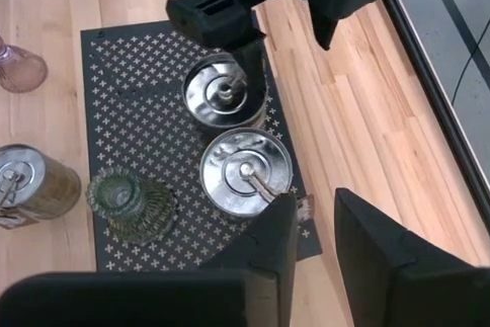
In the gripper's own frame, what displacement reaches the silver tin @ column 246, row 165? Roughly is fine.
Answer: 4cm to the left, 5cm down and 15cm forward
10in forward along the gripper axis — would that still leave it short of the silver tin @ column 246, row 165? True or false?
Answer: false
